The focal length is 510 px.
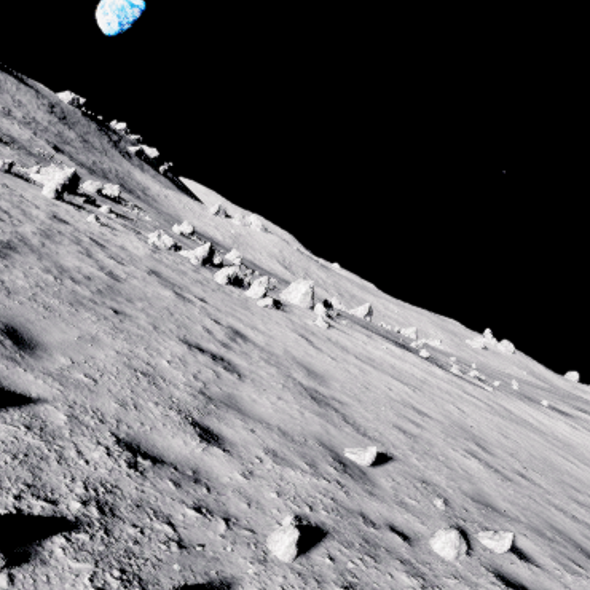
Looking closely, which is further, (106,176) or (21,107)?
(21,107)

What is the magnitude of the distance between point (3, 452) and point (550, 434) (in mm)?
16136

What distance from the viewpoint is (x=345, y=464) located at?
6.66 metres

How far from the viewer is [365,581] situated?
435cm

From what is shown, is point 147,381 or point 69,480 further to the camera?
point 147,381

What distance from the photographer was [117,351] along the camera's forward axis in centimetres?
716

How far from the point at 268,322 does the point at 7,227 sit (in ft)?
20.8

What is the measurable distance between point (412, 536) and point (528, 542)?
7.99 ft

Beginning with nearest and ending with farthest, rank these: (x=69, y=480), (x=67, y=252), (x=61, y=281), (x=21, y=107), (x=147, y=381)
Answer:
(x=69, y=480), (x=147, y=381), (x=61, y=281), (x=67, y=252), (x=21, y=107)

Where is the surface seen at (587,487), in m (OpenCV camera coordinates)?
(7.02, 4.59, 11.61)

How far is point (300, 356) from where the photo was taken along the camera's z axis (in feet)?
38.8

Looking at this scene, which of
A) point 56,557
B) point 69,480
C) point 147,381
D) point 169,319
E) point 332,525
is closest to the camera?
point 56,557

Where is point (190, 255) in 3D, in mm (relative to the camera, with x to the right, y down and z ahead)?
(-4081, -1647, 21585)

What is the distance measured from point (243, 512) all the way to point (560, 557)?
4907mm

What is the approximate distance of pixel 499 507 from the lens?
25.1ft

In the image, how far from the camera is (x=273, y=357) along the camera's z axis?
1062 centimetres

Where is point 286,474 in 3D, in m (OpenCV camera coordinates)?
(-0.05, 1.92, 5.68)

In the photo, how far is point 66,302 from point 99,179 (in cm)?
5732

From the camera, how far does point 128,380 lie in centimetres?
639

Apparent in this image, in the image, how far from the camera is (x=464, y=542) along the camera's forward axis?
552cm

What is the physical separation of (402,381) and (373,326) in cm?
1268

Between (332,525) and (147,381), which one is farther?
(147,381)

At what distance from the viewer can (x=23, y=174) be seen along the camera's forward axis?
26477 mm
